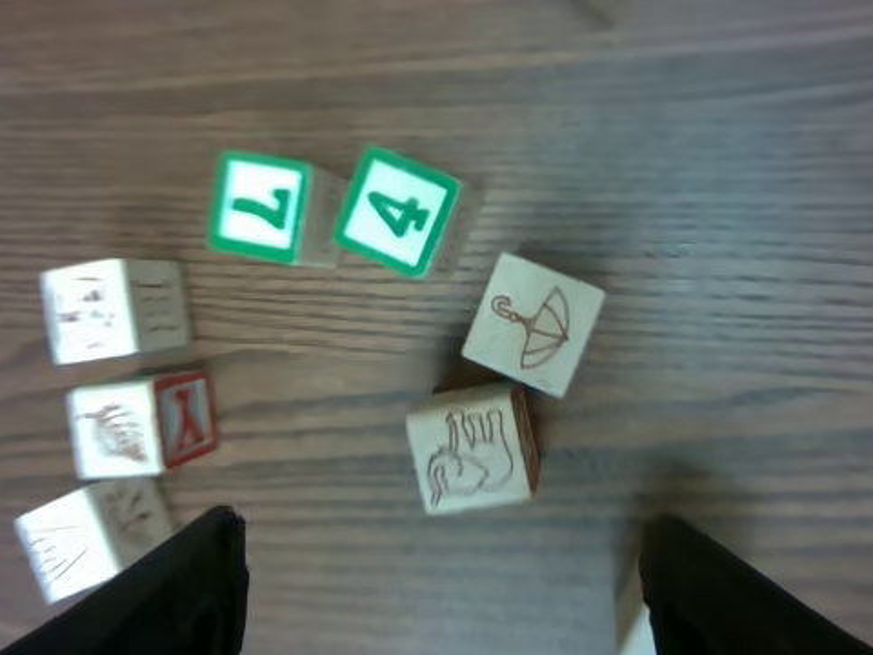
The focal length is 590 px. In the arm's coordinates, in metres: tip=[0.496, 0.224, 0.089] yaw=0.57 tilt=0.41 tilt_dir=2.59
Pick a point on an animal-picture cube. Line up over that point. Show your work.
Animal-picture cube: at (473, 457)
Where the gripper would land: (504, 441)
Offset right in the picture ≈ -0.009 m
Offset up in the picture ≈ -0.004 m
Picture right, in the arm's axes = (cos(yaw), sin(yaw)) = (cos(0.57), sin(0.57)) = (0.842, 0.540)
Picture up, in the arm's axes = (-sin(yaw), cos(yaw)) = (-0.540, 0.842)
Move = offset right × picture right + offset up × picture up = -0.009 × (0.842, 0.540) + (-0.004) × (-0.540, 0.842) = (-0.005, -0.008) m
Target = tip + move = (0.496, 0.224) + (-0.005, -0.008) = (0.491, 0.216) m
Distance to move = √((-0.005)² + (-0.008)²) = 0.009 m
Already lined up (within 0.02 m)? 0.009 < 0.02, so yes
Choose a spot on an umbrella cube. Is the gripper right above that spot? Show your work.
Umbrella cube: at (535, 322)
Where the gripper would land: (504, 441)
Offset right in the picture ≈ 0.007 m
Offset up in the picture ≈ 0.032 m
Picture right, in the arm's axes = (cos(yaw), sin(yaw)) = (cos(0.57), sin(0.57)) = (0.842, 0.540)
Picture up, in the arm's axes = (-sin(yaw), cos(yaw)) = (-0.540, 0.842)
Move = offset right × picture right + offset up × picture up = 0.007 × (0.842, 0.540) + 0.032 × (-0.540, 0.842) = (-0.011, 0.031) m
Target = tip + move = (0.496, 0.224) + (-0.011, 0.031) = (0.485, 0.255) m
Distance to move = √((-0.011)² + 0.031²) = 0.033 m
Lined up (within 0.02 m)? 0.033 ≥ 0.02, so no
